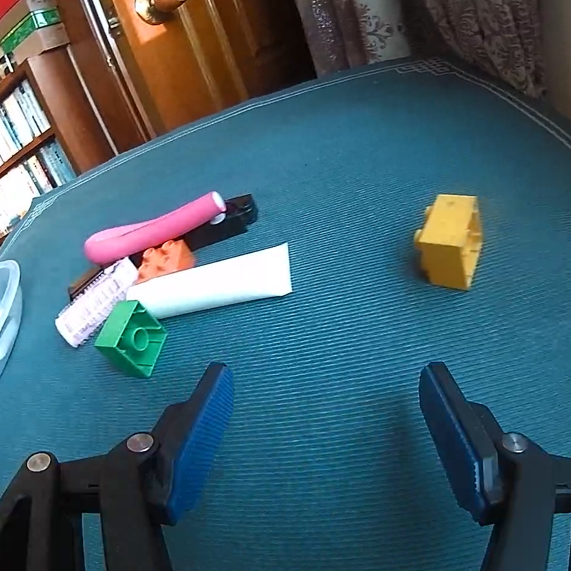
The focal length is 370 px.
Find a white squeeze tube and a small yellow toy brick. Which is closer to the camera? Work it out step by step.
White squeeze tube: at (216, 285), depth: about 19.6 cm
Small yellow toy brick: at (449, 249), depth: about 14.7 cm
Depths: 14.7 < 19.6
Closer to the camera: small yellow toy brick
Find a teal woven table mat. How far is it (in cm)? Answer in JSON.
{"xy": [391, 144], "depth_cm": 28.6}
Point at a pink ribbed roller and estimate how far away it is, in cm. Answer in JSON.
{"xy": [96, 303], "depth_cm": 20.9}
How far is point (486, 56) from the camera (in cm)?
33.9
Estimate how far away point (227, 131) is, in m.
0.42
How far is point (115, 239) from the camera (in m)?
0.23
